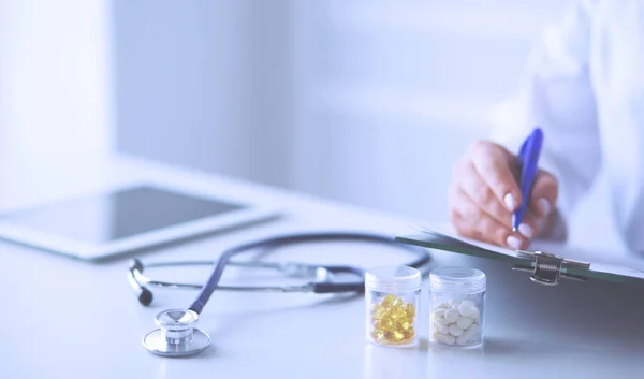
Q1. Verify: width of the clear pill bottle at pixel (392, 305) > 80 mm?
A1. No

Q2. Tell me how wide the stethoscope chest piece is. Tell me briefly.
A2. About 48 mm, judging by the image.

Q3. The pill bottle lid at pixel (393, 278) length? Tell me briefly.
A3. Best guess, 43 mm.

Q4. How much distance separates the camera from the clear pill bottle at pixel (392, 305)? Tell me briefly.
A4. I'd estimate 1121 mm.

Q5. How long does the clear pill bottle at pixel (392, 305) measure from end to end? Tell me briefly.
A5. It's about 61 mm long.

